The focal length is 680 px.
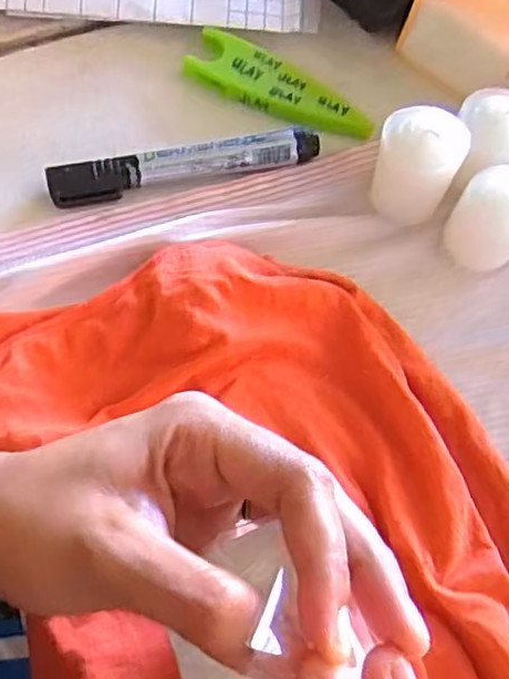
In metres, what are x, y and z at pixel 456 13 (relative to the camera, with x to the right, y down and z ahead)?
(0.103, -0.167, 0.364)

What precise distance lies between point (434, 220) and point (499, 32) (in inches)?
3.87

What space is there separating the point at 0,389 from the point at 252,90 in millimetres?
203

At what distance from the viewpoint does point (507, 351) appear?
0.334m

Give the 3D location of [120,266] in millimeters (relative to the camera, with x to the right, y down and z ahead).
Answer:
(-63, -34, 316)

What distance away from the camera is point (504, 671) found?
0.840ft

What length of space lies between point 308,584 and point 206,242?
0.194m

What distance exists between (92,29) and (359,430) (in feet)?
0.869

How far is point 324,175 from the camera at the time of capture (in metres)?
0.359

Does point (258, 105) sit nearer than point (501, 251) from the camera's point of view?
No

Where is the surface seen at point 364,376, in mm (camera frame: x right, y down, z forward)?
(49, 17, 306)

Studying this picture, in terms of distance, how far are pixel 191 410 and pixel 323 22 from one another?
0.934 feet

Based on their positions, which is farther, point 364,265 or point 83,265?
point 364,265

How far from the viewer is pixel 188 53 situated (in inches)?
14.73

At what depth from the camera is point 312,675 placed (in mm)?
155

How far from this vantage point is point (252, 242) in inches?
12.92

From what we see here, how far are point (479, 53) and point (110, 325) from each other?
0.239 m

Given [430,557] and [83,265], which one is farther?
[83,265]

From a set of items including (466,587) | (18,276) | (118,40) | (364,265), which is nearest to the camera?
(466,587)

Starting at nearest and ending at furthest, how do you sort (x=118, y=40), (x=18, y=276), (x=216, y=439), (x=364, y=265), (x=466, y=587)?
(x=216, y=439)
(x=466, y=587)
(x=18, y=276)
(x=364, y=265)
(x=118, y=40)

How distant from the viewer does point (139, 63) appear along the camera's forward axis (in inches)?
14.61

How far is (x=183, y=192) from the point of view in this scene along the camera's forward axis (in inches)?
13.50

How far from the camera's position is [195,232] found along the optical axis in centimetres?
32.3
